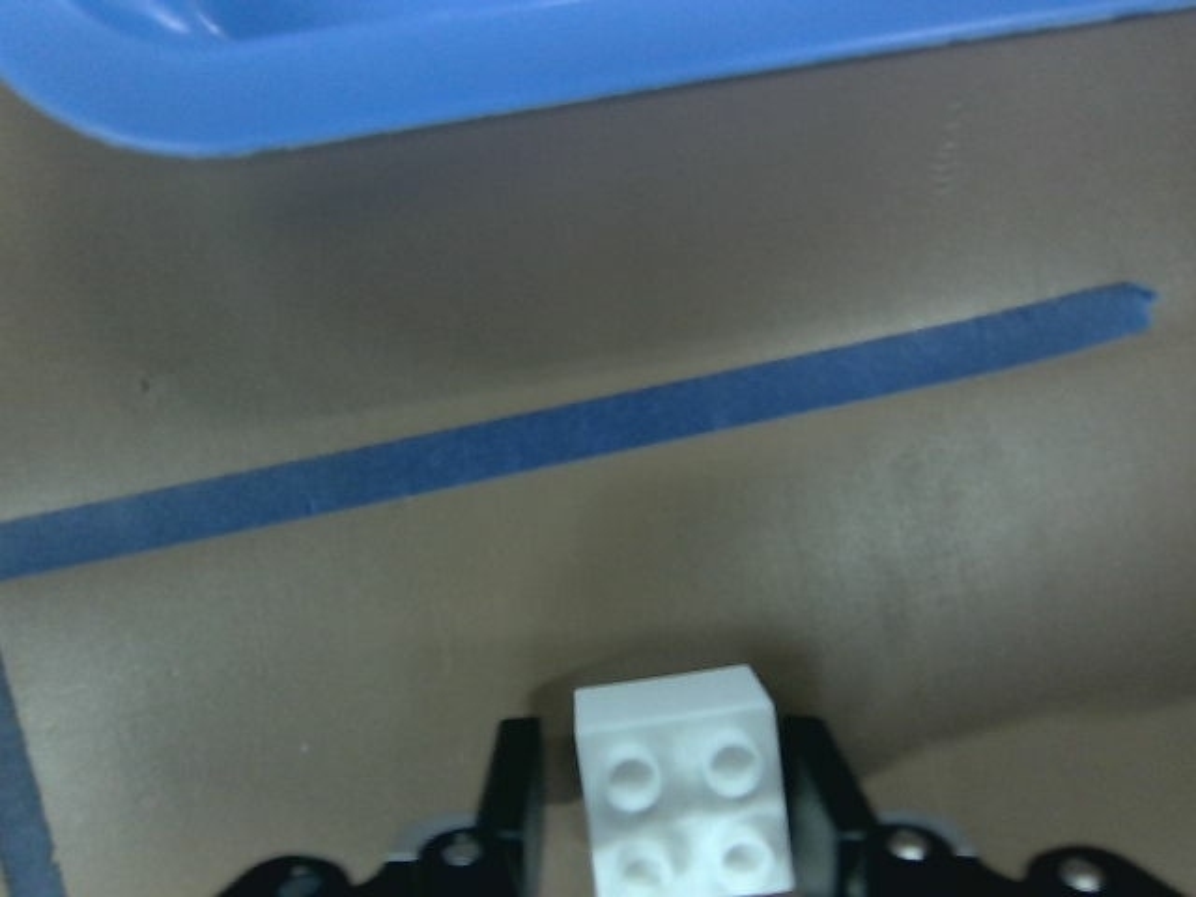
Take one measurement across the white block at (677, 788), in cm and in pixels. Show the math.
Physical size ≈ 3.2 cm
Edge pixels: (585, 799), (780, 777)
Apparent size = sqrt((780 - 585)^2 + (799 - 777)^2) = 196 px
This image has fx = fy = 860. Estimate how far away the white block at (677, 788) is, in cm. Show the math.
Distance = focal length * physical size / apparent size = 860 * 3.2 / 196 = 14.0 cm
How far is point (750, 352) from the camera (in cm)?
15.7
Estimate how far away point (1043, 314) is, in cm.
15.9
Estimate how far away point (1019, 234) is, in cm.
15.7
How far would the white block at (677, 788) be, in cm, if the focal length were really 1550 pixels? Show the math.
Distance = focal length * physical size / apparent size = 1550 * 3.2 / 196 = 25.3 cm
